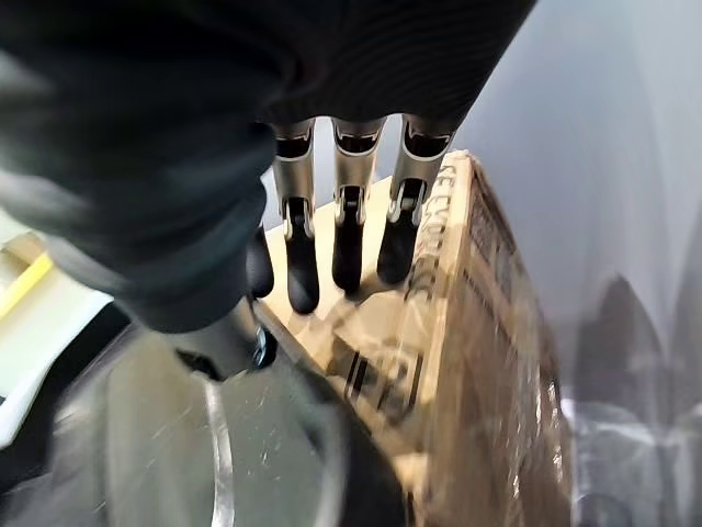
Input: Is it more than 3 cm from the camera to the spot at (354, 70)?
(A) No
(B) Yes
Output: B
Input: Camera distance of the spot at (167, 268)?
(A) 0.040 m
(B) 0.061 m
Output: B
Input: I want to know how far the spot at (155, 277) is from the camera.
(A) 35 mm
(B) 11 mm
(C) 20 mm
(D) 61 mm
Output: D
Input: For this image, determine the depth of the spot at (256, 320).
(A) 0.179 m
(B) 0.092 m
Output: B
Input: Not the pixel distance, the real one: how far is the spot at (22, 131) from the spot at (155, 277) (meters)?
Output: 0.027 m.
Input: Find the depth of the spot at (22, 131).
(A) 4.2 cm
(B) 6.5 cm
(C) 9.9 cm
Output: A
